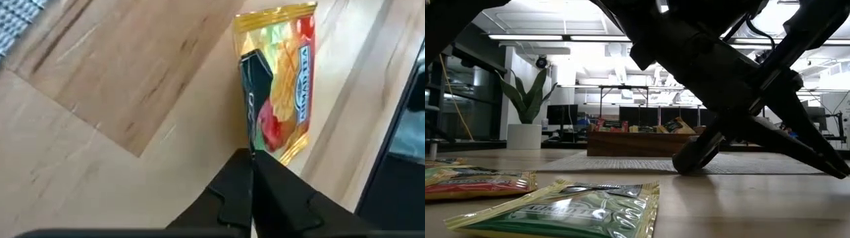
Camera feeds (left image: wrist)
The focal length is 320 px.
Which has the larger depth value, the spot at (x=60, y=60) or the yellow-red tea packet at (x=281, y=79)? The yellow-red tea packet at (x=281, y=79) is the farther one.
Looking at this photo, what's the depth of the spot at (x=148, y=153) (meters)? 0.081 m from the camera.
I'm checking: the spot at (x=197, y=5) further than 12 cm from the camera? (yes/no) No
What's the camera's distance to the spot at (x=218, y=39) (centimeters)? About 8.7 cm.
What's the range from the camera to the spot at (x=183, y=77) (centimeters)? It's 8.3 cm away.
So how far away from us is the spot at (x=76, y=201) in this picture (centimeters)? Close to 7.5 cm.
